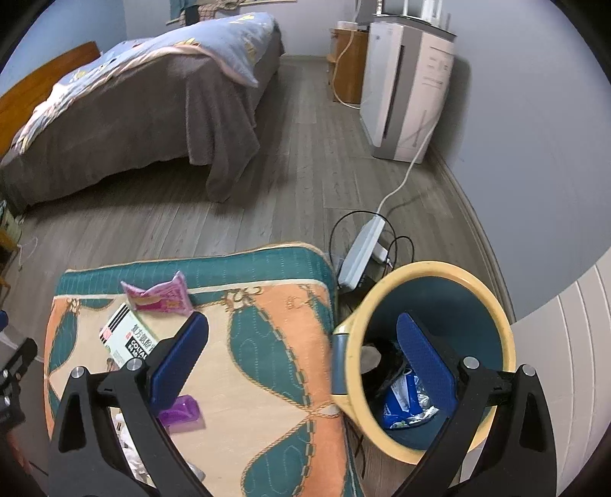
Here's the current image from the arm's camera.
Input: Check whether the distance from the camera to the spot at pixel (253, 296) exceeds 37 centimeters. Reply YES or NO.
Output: NO.
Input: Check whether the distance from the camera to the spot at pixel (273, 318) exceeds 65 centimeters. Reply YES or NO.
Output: NO.
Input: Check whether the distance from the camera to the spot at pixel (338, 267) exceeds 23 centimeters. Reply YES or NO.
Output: YES.
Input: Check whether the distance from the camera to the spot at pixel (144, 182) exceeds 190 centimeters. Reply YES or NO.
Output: NO.
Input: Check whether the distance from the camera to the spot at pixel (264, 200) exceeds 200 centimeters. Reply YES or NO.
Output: NO.
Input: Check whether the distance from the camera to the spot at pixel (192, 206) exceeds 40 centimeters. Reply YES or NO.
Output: YES.
